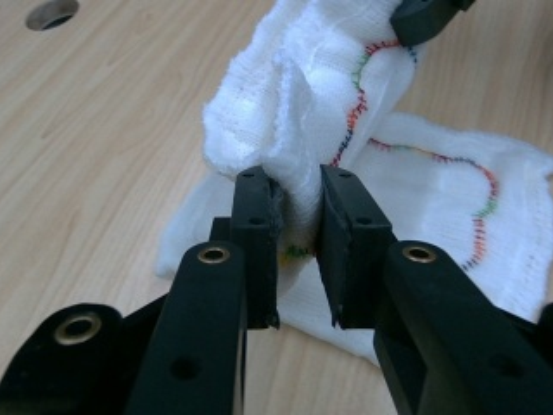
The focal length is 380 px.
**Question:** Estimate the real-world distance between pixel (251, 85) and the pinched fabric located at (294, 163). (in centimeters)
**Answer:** about 3.8 centimeters

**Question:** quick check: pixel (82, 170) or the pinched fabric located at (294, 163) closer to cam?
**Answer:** the pinched fabric located at (294, 163)

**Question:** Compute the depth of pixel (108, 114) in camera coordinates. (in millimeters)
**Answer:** about 250 millimeters

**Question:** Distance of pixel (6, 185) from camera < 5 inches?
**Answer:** no

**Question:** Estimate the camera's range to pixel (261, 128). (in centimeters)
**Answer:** about 10.8 centimeters

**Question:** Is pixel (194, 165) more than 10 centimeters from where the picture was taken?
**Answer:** yes

